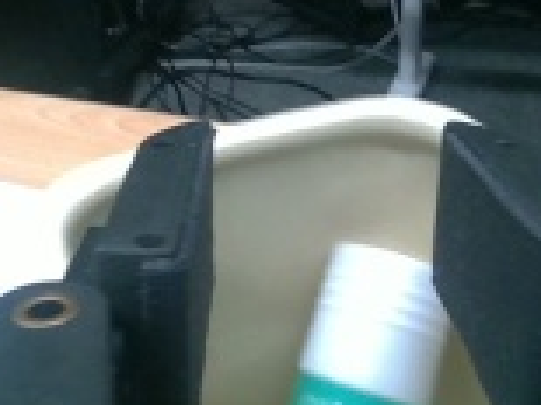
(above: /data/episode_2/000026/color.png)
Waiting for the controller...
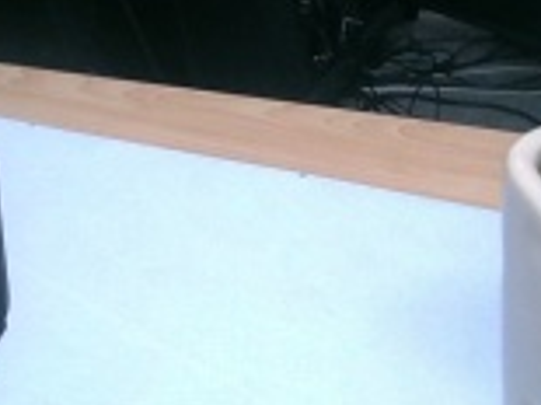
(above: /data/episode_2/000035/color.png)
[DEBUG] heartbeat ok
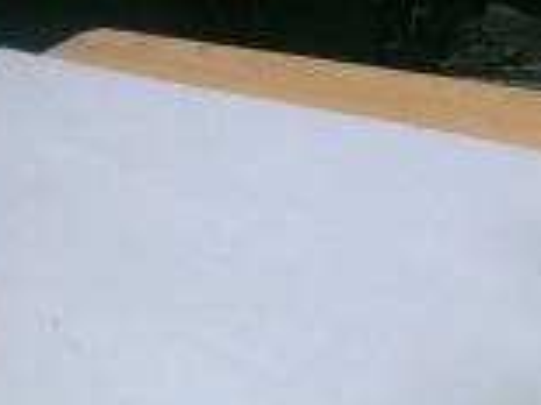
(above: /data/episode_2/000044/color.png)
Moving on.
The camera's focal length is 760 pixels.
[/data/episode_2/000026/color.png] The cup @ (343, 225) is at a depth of 147mm.
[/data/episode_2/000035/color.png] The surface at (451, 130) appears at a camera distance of 422mm.
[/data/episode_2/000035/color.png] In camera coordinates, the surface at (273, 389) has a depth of 268mm.
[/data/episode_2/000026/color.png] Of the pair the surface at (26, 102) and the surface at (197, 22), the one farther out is the surface at (197, 22).
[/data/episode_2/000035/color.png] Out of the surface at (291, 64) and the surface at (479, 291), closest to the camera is the surface at (479, 291).
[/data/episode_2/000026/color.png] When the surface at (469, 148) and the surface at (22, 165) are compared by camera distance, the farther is the surface at (22, 165).
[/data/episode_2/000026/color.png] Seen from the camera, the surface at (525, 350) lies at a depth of 79mm.
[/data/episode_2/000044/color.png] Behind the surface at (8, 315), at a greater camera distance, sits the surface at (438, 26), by 1520mm.
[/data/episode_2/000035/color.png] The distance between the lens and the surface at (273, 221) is 348mm.
